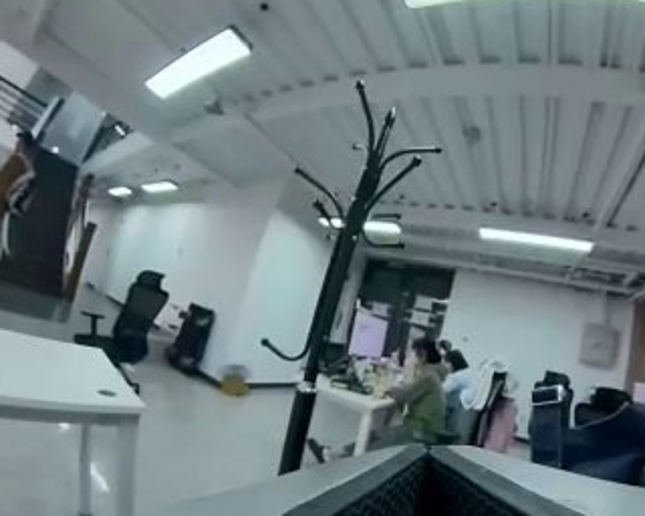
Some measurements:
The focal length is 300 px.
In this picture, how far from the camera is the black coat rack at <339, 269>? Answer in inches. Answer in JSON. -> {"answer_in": 29.4}
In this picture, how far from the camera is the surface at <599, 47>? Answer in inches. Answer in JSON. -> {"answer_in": 42.3}
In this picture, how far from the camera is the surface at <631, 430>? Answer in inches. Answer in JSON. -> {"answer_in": 3.9}
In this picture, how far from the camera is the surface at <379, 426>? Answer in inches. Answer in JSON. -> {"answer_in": 91.4}
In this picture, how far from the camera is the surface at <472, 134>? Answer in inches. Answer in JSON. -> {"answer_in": 87.7}
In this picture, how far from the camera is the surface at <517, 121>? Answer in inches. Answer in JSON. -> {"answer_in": 75.6}
